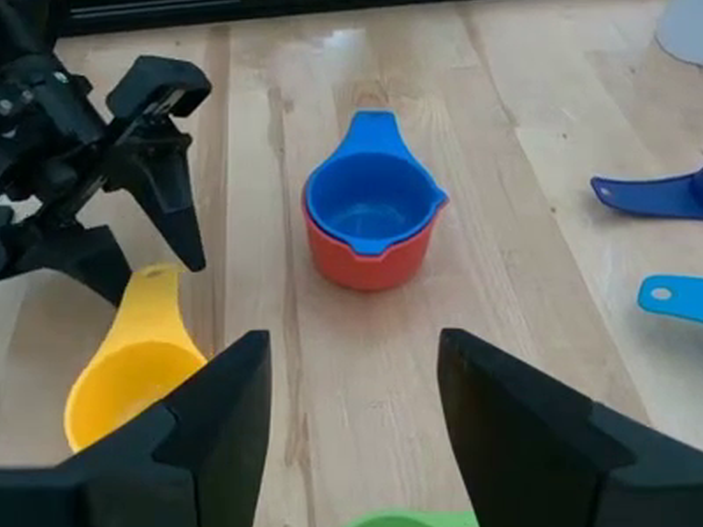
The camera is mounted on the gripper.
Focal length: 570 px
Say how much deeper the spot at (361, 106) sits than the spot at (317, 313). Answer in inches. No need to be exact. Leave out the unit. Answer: 5
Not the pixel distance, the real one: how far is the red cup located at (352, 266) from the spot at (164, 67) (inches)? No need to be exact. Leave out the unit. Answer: 6
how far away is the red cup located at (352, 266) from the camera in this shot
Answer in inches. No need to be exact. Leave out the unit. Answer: 14
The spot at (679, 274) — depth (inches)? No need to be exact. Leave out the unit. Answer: 15
